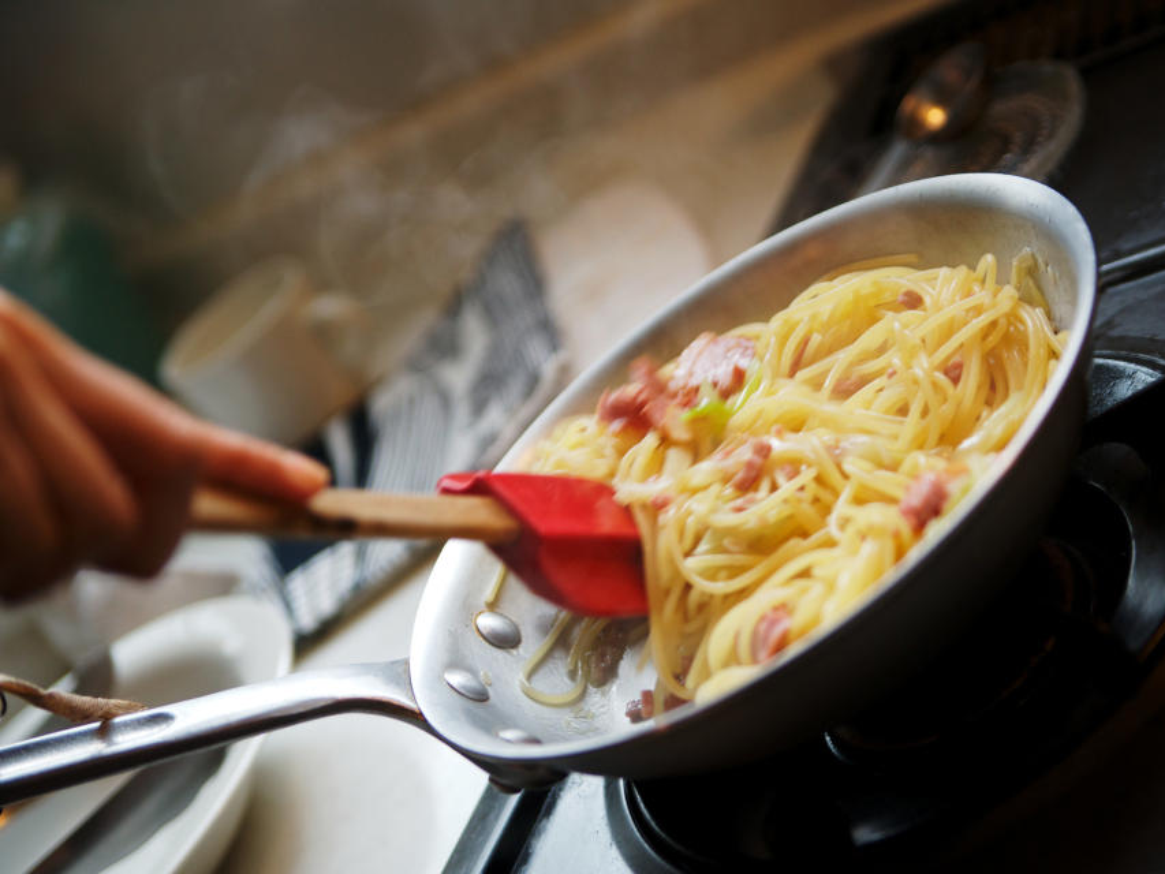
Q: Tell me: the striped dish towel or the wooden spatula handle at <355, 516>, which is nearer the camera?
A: The wooden spatula handle.
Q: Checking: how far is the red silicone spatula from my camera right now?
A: Approximately 0.467 meters.
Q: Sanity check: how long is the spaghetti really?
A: Approximately 0.225 meters.
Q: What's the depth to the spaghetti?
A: Approximately 0.501 meters.
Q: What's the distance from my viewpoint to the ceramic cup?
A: Approximately 0.926 meters.
